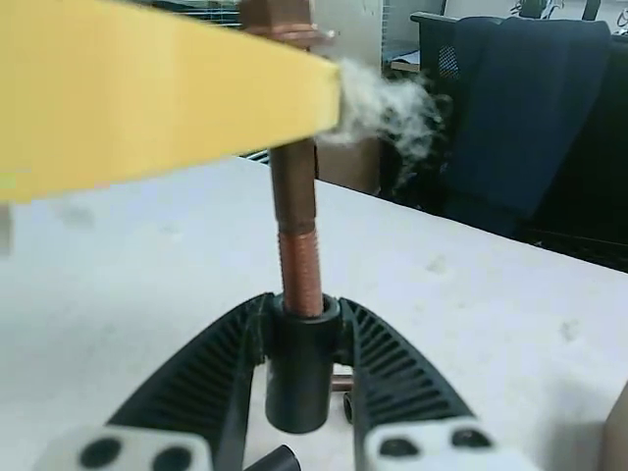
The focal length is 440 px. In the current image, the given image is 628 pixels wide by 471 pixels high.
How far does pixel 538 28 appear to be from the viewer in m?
0.446

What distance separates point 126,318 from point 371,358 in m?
0.263

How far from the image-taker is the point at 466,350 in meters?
0.312

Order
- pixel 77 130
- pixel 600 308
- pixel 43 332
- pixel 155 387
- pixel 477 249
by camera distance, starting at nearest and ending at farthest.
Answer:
pixel 77 130 < pixel 155 387 < pixel 43 332 < pixel 600 308 < pixel 477 249

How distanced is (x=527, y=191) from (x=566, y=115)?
0.084 metres

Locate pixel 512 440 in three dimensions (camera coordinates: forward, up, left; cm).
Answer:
(25.3, -11.6, -10.8)

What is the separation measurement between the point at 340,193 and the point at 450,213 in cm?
13.5

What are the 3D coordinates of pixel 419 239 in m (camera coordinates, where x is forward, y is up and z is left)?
(0.440, -0.004, -0.096)

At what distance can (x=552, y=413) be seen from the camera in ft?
0.889

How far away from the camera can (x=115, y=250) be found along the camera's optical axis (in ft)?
1.278

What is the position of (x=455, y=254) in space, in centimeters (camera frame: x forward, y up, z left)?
(42.0, -1.8, -12.6)

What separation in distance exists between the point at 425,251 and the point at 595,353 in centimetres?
15.8

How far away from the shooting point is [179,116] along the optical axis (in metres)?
0.060

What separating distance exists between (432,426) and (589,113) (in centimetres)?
47.4

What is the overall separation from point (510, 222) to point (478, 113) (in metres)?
0.126

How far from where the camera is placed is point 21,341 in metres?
0.290

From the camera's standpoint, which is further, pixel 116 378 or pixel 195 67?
pixel 116 378

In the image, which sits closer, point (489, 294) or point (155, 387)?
point (155, 387)

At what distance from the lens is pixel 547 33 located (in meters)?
0.441

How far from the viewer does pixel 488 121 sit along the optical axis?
1.589ft

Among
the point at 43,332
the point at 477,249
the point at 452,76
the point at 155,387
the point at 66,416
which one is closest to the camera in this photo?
the point at 155,387

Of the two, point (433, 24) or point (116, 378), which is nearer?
point (116, 378)

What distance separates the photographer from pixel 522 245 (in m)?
0.443
